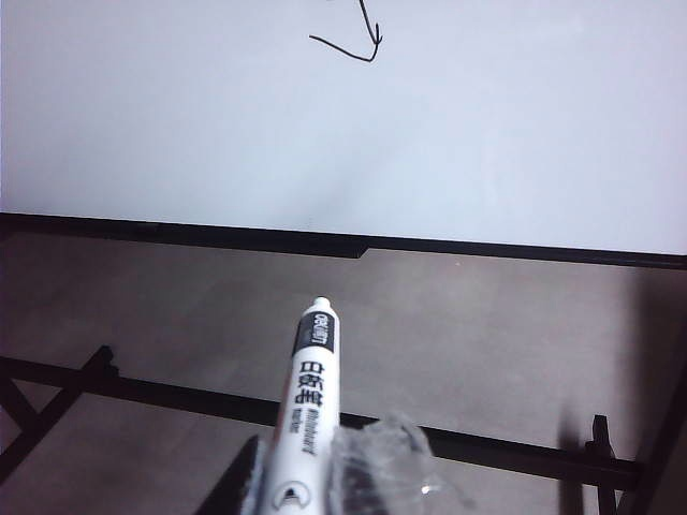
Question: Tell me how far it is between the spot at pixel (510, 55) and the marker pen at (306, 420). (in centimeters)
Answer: approx 37.2 cm

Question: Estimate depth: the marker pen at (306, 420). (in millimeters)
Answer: Looks like 110 mm.

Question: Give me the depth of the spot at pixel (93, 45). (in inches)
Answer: Maybe 19.8 in.

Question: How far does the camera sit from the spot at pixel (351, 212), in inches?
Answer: Close to 20.8 in.

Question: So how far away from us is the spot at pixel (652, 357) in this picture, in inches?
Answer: That's 47.5 in.

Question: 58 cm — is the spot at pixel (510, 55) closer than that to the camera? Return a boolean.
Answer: true

